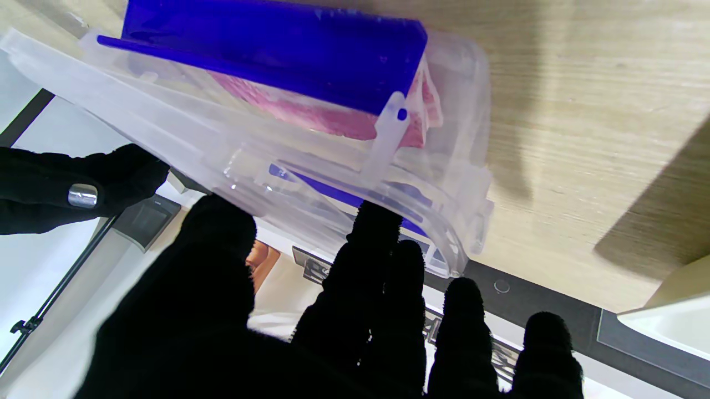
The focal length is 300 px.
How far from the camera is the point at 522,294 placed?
46.2cm

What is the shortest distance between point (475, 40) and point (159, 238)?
3.503 ft

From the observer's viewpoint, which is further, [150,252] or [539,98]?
[150,252]

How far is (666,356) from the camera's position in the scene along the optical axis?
37.6 centimetres

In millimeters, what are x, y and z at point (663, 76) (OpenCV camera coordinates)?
(86, -36, 85)

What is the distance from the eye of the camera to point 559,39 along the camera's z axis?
8.9 centimetres

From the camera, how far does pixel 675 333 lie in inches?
7.53

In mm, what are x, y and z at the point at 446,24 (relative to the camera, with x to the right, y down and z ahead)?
(28, -59, 101)

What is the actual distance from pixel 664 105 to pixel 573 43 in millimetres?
36

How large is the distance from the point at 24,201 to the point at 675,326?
0.44m

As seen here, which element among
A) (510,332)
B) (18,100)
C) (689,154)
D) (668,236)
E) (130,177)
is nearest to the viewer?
(689,154)

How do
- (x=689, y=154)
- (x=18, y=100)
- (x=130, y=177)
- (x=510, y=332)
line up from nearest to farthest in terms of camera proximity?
(x=689, y=154), (x=130, y=177), (x=510, y=332), (x=18, y=100)

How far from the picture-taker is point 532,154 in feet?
0.49

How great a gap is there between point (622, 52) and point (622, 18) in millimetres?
12

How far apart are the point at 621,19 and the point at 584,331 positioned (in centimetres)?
47.6

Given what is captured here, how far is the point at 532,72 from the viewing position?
10.4 centimetres

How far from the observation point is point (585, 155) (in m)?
0.13

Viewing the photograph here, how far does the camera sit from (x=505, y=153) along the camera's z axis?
158 millimetres

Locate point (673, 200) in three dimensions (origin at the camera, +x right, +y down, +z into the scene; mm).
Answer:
(137, 0, 132)

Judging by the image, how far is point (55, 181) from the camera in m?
0.20

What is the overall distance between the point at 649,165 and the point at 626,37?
0.07 meters

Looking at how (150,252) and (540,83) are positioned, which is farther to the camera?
(150,252)

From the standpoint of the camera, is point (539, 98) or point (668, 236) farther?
point (668, 236)
